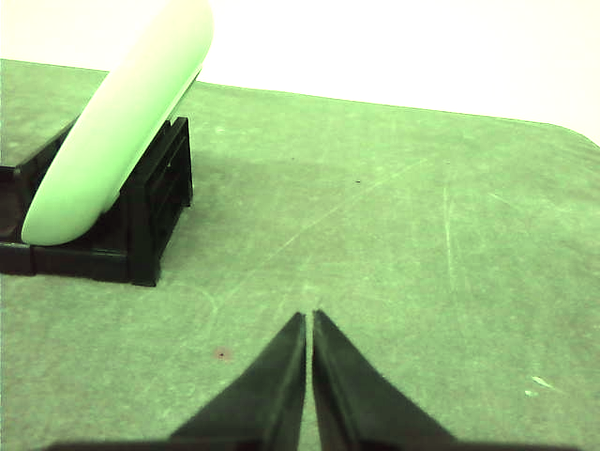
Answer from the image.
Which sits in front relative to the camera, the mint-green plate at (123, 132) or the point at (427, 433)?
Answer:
point at (427, 433)
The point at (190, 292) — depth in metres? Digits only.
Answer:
0.290
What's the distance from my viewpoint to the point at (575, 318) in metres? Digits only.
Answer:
0.311
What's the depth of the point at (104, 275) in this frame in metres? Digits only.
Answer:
0.288
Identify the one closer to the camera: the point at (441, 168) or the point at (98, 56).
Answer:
point at (441, 168)
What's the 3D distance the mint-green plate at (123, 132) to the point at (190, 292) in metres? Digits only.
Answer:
0.122
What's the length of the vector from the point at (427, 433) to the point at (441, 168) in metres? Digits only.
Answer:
0.472
